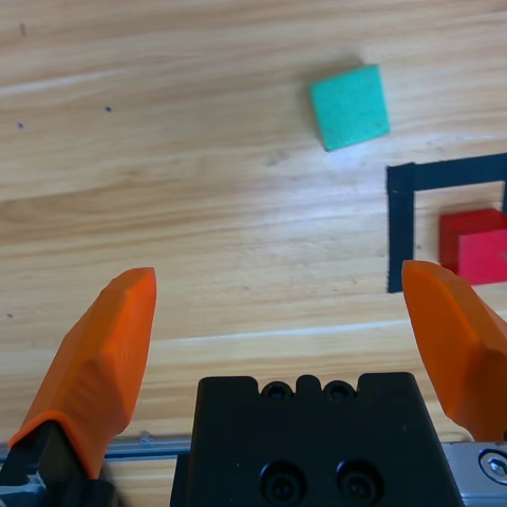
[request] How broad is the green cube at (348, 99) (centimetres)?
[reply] 4.0 centimetres
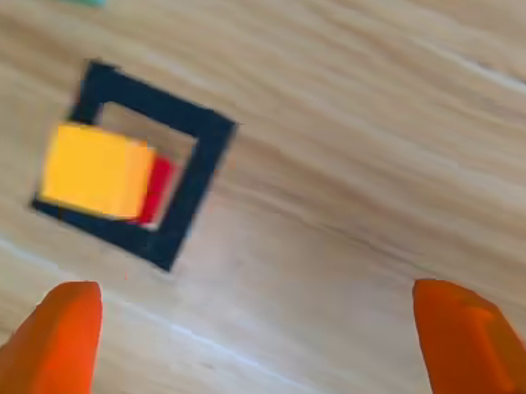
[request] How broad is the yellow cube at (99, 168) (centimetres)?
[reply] 5.1 centimetres
